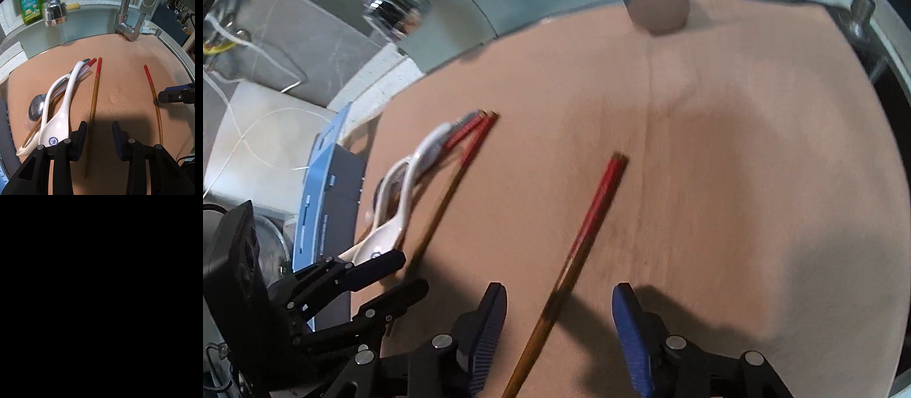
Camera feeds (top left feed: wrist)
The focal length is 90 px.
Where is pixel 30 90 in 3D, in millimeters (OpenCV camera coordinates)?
(-137, -14, 154)

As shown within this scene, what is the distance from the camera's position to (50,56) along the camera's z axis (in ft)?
0.62

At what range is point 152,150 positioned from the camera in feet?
0.20

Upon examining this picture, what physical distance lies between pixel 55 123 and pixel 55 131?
0.040 feet

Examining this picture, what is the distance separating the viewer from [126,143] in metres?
0.07

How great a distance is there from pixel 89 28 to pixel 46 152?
33.3 cm

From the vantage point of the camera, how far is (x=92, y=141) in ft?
0.41

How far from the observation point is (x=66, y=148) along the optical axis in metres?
0.07

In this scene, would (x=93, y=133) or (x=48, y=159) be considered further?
(x=93, y=133)

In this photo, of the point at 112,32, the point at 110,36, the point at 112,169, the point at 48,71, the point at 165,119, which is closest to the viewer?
the point at 112,169

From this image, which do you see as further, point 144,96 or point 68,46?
point 68,46

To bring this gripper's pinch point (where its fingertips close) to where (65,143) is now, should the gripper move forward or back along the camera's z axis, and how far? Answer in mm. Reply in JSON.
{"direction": "back", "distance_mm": 58}

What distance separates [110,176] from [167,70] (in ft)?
0.92

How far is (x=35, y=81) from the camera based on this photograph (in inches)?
6.37

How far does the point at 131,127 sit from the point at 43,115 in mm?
136

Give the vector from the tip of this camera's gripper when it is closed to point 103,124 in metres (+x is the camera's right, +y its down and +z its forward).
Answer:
(0.005, 0.003, 0.005)

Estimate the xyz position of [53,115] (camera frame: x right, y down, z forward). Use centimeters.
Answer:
(-7.1, 2.9, 13.6)

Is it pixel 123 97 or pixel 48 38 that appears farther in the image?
pixel 48 38

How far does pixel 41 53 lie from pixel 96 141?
0.30m

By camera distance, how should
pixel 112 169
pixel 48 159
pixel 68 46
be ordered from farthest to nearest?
pixel 68 46 → pixel 112 169 → pixel 48 159

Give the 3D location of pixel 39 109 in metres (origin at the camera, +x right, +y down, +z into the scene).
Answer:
(-0.095, 0.018, 0.129)

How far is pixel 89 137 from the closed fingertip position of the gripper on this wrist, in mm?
27

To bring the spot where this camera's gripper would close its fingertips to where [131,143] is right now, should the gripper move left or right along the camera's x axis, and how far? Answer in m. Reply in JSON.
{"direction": "right", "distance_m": 0.027}

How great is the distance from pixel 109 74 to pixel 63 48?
0.14 metres

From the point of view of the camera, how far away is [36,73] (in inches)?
6.69

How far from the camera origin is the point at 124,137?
81 mm

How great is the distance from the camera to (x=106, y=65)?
179mm
